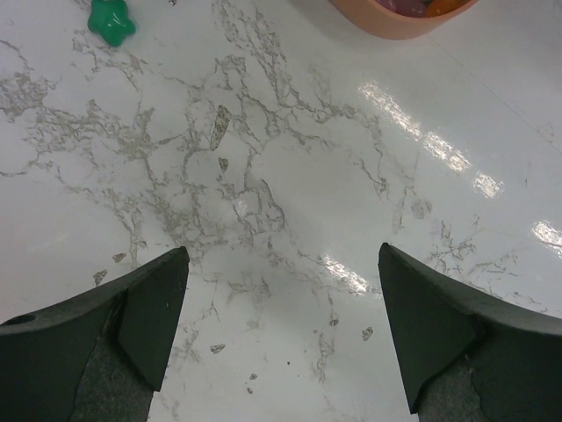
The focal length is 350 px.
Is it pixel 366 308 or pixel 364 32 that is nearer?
pixel 364 32

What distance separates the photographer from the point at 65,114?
0.201 meters

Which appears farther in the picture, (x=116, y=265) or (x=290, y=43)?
(x=116, y=265)

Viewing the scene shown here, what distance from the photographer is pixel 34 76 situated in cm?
19.6

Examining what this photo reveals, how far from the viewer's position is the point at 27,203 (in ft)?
0.698

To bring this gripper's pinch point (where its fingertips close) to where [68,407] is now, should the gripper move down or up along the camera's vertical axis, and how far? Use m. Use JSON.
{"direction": "down", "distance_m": 0.022}

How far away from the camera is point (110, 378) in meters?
0.084

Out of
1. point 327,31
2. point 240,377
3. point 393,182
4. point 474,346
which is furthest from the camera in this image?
point 240,377

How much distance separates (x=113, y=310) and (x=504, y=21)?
24.0 cm

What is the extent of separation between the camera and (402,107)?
0.204 m

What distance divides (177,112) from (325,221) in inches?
4.38

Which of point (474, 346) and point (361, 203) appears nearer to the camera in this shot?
point (474, 346)

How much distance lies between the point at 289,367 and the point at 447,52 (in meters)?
0.227

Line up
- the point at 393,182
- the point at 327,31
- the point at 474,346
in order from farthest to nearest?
the point at 393,182 > the point at 327,31 > the point at 474,346

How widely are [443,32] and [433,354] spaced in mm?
180

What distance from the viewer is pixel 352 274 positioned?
0.227m

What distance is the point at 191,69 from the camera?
0.646 ft

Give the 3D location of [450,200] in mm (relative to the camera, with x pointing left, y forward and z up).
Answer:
(-104, 217, 8)

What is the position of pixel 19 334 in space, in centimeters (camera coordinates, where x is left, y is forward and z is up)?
(4.7, 6.0, -2.2)

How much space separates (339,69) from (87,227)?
0.599 feet

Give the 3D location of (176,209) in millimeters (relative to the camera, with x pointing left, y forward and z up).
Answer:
(68, 215, 2)

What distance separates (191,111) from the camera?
0.663 feet

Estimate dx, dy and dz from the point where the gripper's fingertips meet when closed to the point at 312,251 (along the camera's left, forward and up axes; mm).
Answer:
(-19, 74, -7)

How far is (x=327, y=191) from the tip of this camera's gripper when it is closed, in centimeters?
7.7

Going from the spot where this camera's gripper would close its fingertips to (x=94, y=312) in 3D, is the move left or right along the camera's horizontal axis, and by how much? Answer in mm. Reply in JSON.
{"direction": "left", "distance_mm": 43}

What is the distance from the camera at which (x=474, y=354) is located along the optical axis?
7.4 centimetres

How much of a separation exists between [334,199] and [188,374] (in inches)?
6.31
